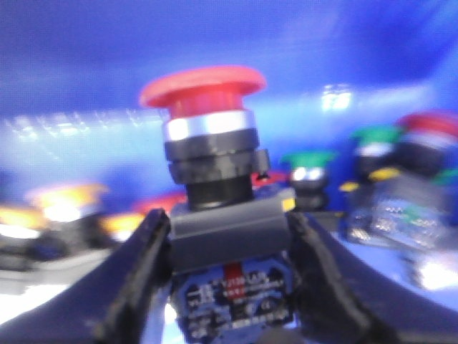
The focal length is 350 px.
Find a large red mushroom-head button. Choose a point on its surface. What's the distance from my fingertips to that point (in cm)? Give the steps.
Where the fingertips would meet: at (228, 257), depth ≈ 11.6 cm
Large red mushroom-head button: at (201, 91), depth ≈ 10.4 cm
Ahead = object depth - fingertip depth = 10.4 - 11.6 = -1.2 cm
Right of the fingertips ≈ -0.8 cm
Down from the fingertips ≈ -5.3 cm
Straight-line distance = √(ahead² + right² + down²) = √((-1.2)² + (-0.8)² + (-5.3)²) = 5.5 cm
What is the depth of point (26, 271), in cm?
23.8
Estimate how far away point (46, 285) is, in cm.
23.7
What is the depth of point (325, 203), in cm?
24.7
